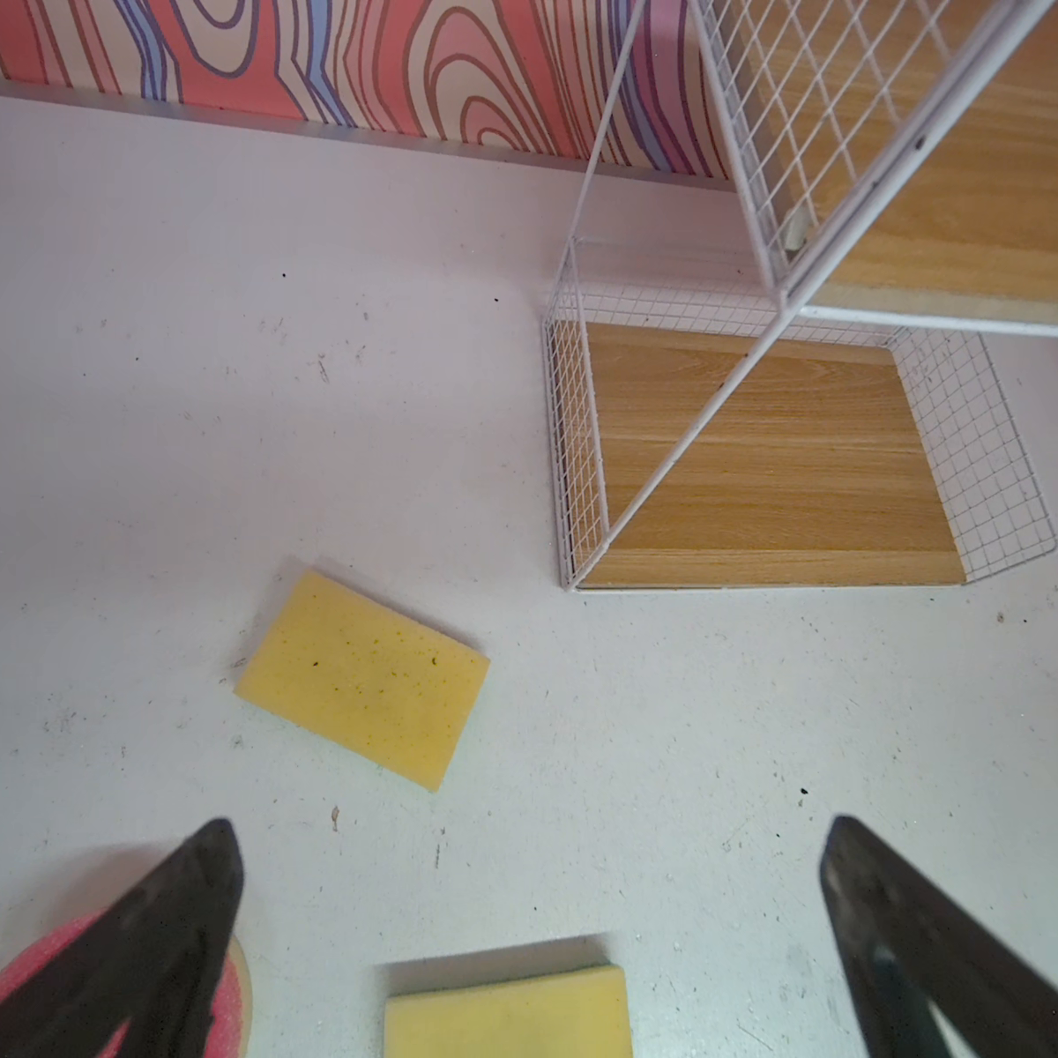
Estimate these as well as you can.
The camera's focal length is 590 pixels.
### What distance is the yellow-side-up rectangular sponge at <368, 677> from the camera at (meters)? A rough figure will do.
Roughly 0.31 meters.

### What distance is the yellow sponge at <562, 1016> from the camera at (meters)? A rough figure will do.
Roughly 0.27 meters.

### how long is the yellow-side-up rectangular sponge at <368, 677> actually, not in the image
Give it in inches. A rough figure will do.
Around 4 inches, longest side.

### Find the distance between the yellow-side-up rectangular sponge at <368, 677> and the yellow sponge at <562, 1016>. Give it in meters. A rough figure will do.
About 0.17 meters apart.

